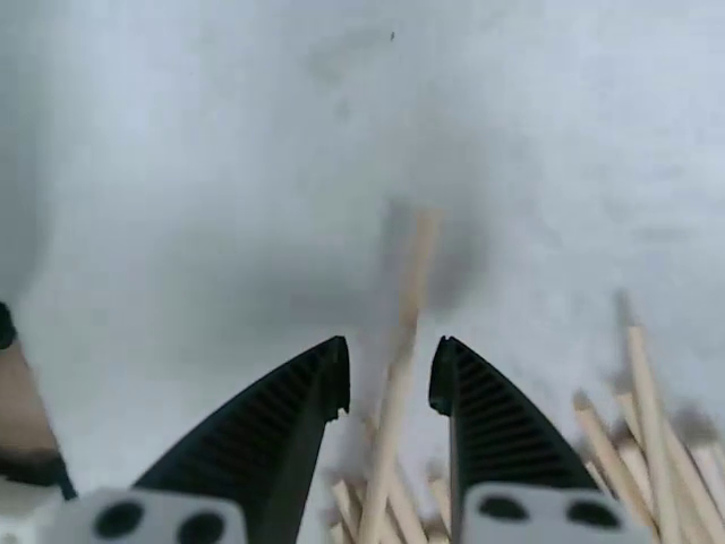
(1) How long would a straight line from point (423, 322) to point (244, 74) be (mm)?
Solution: 84
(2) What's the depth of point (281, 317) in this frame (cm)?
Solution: 14.5
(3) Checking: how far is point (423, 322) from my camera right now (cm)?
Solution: 14.6
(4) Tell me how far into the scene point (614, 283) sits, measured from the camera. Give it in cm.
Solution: 14.5
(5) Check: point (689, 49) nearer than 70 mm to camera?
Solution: No.
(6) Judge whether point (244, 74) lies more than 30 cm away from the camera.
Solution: No.
